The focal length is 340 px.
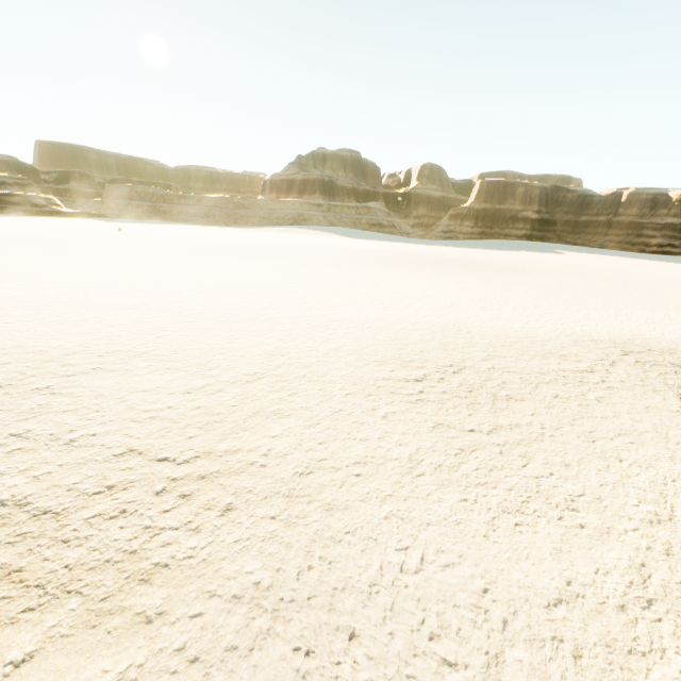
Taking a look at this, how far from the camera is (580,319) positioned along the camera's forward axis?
11148 mm

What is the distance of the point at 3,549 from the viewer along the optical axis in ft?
8.39

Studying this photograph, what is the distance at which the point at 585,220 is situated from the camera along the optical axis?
78938 millimetres

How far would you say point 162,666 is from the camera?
1950mm

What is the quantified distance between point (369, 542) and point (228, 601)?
112 centimetres

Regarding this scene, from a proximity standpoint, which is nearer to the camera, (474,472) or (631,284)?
(474,472)

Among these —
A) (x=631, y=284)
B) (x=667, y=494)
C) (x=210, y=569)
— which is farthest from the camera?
(x=631, y=284)

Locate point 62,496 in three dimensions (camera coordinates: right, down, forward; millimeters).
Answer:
(-2501, 1401, 3061)

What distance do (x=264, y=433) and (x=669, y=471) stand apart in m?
4.72

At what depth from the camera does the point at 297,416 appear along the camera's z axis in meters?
4.55

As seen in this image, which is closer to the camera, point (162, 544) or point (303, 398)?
point (162, 544)

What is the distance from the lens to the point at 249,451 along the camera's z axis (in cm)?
381

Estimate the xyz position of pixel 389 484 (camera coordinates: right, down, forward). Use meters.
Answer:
(0.50, 1.46, 3.45)

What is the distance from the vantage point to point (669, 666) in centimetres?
210

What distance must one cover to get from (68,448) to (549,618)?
463 cm

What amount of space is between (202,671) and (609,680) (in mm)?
2376

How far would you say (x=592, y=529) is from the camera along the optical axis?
306 cm

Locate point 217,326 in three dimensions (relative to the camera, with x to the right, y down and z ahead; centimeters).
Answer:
(-294, -34, 816)

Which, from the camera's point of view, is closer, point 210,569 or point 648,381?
point 210,569

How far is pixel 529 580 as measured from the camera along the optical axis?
8.43 feet

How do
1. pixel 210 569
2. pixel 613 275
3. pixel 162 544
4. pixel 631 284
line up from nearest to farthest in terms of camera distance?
pixel 210 569 < pixel 162 544 < pixel 631 284 < pixel 613 275

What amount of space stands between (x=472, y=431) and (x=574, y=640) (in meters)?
2.39

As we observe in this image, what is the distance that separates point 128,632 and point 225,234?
2303 inches
